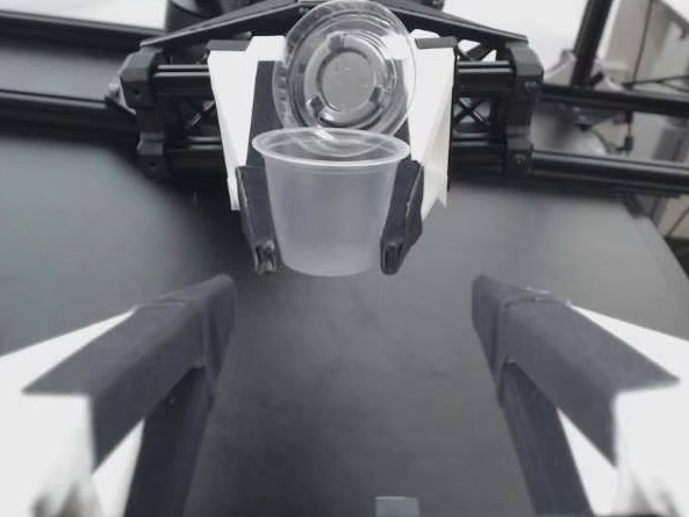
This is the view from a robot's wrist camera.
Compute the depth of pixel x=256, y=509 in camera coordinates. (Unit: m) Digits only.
0.310

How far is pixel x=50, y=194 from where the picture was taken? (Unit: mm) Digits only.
485

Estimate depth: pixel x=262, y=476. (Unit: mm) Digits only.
324

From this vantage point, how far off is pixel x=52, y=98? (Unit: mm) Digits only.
552

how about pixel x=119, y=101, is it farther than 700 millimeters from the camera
nope

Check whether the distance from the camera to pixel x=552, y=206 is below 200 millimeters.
nope

